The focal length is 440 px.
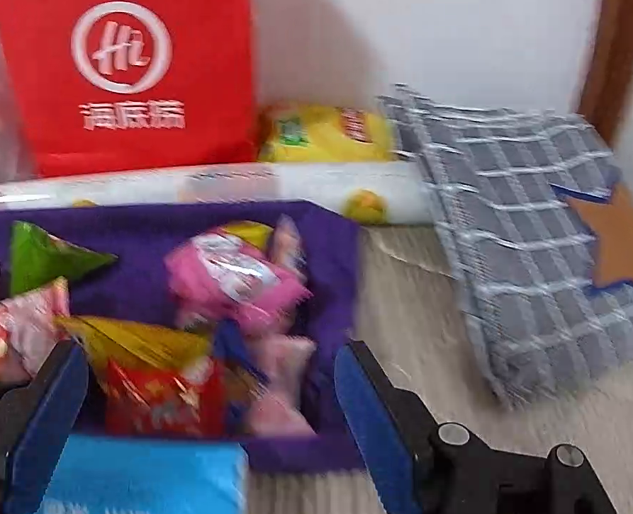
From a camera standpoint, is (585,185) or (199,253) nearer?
(199,253)

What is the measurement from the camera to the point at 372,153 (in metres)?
0.44

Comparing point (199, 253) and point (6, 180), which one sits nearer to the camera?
point (199, 253)

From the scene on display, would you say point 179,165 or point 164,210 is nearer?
point 164,210

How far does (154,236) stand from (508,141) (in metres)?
0.37

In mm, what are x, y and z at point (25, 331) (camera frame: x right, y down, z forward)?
(-175, 49, 222)

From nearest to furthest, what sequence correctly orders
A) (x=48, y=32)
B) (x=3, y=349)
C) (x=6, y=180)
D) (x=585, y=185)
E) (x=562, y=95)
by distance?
1. (x=3, y=349)
2. (x=48, y=32)
3. (x=6, y=180)
4. (x=585, y=185)
5. (x=562, y=95)

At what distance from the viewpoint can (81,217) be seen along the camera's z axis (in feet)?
1.09

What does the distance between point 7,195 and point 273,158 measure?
9.99 inches

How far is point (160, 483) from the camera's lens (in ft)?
0.54

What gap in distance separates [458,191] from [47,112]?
370mm

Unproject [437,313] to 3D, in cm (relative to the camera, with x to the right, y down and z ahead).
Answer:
(9.8, 4.5, 34.0)

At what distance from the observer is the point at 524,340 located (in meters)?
0.28

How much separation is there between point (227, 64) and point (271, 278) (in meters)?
0.20

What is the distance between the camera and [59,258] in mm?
280

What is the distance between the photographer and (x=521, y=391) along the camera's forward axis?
0.27 metres

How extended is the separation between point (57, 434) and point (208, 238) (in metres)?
0.19

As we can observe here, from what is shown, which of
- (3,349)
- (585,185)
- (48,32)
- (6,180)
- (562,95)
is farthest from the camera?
(562,95)

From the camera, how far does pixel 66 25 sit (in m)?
0.28

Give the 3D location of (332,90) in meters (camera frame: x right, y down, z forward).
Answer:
(0.024, -0.189, 0.478)

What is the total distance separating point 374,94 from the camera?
48.8cm

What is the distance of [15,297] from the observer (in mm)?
263

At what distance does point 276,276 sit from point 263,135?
226mm
